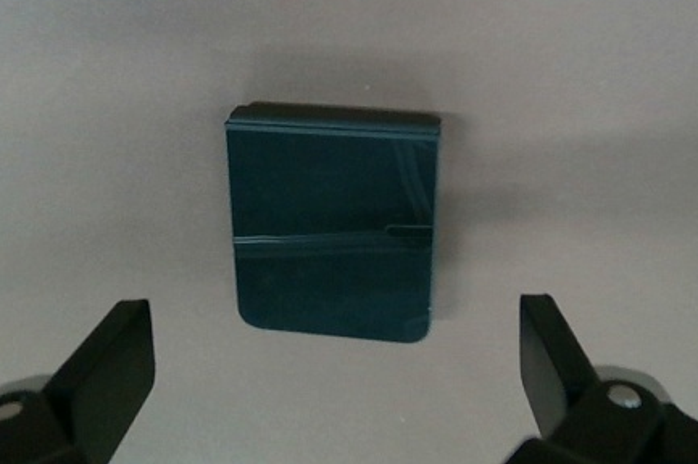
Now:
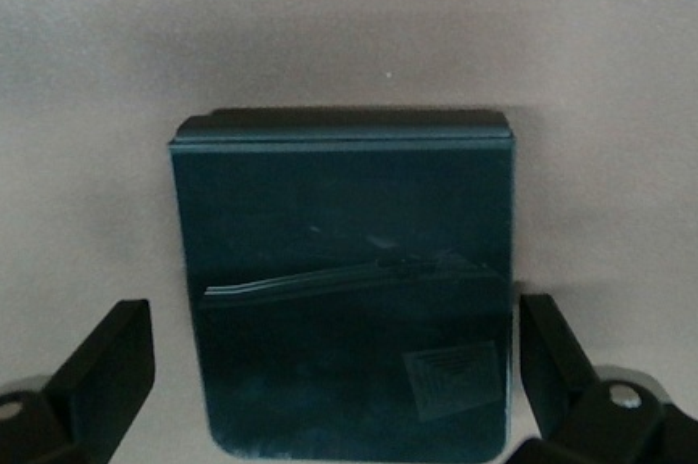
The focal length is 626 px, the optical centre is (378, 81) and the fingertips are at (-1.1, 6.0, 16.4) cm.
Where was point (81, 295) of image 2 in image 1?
[155, 218]
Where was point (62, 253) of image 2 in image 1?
[145, 189]
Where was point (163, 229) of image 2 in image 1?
[214, 176]
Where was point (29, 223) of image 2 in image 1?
[127, 167]
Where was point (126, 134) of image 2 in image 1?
[195, 113]
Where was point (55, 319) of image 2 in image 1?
[138, 232]
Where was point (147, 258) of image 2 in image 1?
[202, 196]
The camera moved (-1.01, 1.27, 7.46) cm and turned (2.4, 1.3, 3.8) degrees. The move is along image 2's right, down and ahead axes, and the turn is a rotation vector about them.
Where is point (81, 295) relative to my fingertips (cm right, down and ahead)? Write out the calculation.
Match in image 1: (155, 218)
Lens distortion: small
With the camera's turn undone = (155, 218) rotated by (-2.4, -1.3, -3.8) degrees = (147, 262)
Shift in x = 147 - 81 = 66 px
Pixels from centre = 147 - 378 = -231 px
Depth = (focal length * move right - pixels from centre * move ahead) / shift = (626 * (-1.01) - (-231) * 7.46) / 66 = (-632.26 - (-1723.26)) / 66 = 1091 / 66 = 16.5 cm
Right of the camera = (x - centre x) * depth / focal length = (81 - 378) * 16.5 / 626 = -7.8 cm
Down from the camera = (y - centre y) * depth / focal length = (295 - 81) * 16.5 / 626 = 5.6 cm
From the fingertips = (right, down, depth) - fingertips = (-7.8, 5.6, 16.5) - (-1.1, 6.0, 16.4) = (-6.7, -0.4, 0.1) cm
Would the fingertips close on that exact spot? no
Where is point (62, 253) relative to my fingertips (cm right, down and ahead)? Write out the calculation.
Match in image 1: (145, 189)
Lens distortion: small
With the camera's turn undone = (145, 189) rotated by (-2.4, -1.3, -3.8) degrees = (135, 233)
Shift in x = 135 - 62 = 73 px
Pixels from centre = 135 - 378 = -243 px
Depth = (focal length * move right - pixels from centre * move ahead) / shift = (626 * (-1.01) - (-243) * 7.46) / 73 = (-632.26 - (-1812.78)) / 73 = 1180.52 / 73 = 16.2 cm
Right of the camera = (x - centre x) * depth / focal length = (62 - 378) * 16.2 / 626 = -8.2 cm
Down from the camera = (y - centre y) * depth / focal length = (253 - 81) * 16.2 / 626 = 4.5 cm
From the fingertips = (right, down, depth) - fingertips = (-8.2, 4.5, 16.2) - (-1.1, 6.0, 16.4) = (-7.1, -1.5, -0.2) cm
Would the fingertips close on that exact spot? no
